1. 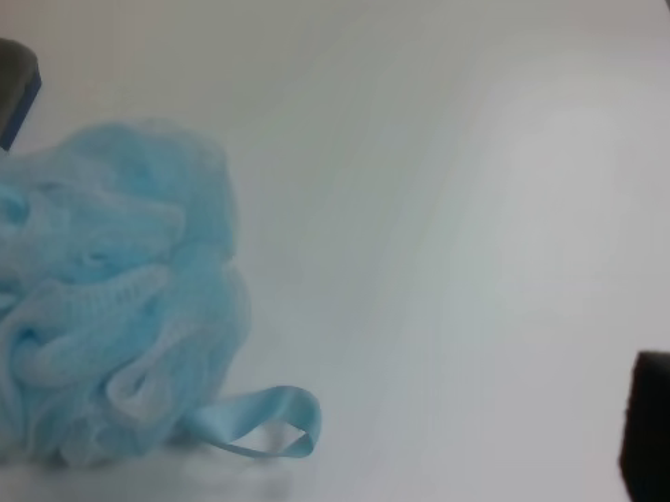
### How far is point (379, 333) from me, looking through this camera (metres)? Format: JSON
{"value_m": 0.411}

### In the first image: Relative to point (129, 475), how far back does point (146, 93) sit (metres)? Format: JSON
{"value_m": 0.138}

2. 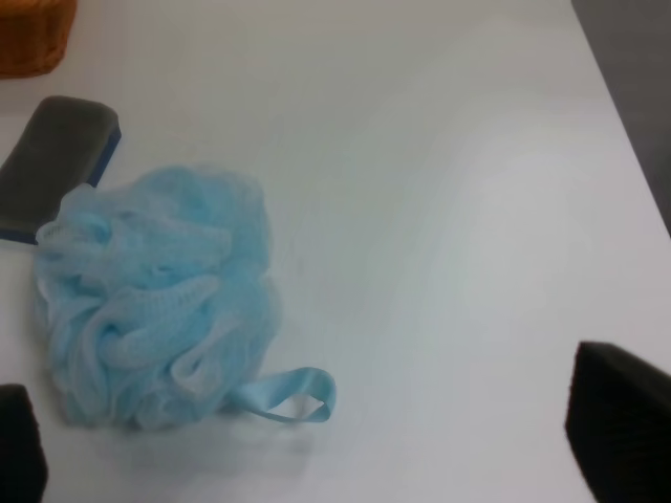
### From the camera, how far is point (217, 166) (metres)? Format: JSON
{"value_m": 0.411}

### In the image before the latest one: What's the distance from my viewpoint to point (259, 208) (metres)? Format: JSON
{"value_m": 0.450}

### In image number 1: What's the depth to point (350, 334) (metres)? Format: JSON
{"value_m": 0.409}

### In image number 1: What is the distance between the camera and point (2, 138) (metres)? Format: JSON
{"value_m": 0.441}

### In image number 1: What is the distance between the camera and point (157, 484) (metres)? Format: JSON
{"value_m": 0.354}

